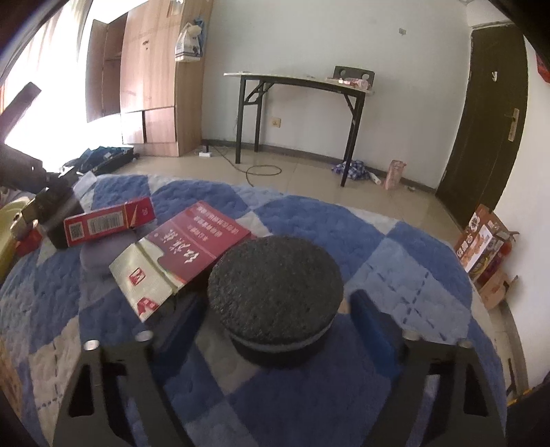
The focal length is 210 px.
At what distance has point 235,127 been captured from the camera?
1.85m

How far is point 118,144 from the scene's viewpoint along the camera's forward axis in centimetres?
166.8

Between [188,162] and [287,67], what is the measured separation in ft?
3.90

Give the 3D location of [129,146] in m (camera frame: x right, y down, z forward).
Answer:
(-1.409, -0.859, 1.571)

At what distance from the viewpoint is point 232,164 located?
1631 mm

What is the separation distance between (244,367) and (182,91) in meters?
1.98

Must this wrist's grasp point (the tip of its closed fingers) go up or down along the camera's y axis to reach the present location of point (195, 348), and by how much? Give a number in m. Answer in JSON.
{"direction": "down", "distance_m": 0.042}

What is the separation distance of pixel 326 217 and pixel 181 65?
6.143ft

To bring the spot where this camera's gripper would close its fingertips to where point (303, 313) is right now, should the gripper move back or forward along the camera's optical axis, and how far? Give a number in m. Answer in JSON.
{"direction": "back", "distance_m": 0.033}

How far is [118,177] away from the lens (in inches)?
11.71

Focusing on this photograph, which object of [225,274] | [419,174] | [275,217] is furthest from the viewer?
[419,174]

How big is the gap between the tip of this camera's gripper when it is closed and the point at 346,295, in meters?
0.07

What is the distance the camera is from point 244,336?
0.09 m

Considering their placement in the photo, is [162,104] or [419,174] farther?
[419,174]

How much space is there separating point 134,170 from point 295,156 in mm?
1460

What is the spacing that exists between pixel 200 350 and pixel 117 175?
352mm

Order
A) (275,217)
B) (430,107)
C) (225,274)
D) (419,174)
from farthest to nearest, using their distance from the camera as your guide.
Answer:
(419,174) > (430,107) > (275,217) > (225,274)

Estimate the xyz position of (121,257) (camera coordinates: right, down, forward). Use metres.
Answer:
(-0.107, 0.015, 0.120)

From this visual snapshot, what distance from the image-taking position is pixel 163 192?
26.9 centimetres

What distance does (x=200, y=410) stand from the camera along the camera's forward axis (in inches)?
3.72

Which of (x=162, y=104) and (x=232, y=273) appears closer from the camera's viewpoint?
(x=232, y=273)

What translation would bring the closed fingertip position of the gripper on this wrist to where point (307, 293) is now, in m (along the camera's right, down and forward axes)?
(0.015, -0.008, -0.025)

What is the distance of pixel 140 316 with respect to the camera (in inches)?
3.82

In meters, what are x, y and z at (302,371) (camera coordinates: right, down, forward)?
(0.017, 0.088, 0.119)

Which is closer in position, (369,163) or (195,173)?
(195,173)

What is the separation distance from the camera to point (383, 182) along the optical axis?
1690mm

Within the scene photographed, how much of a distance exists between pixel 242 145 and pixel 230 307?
2.04 meters
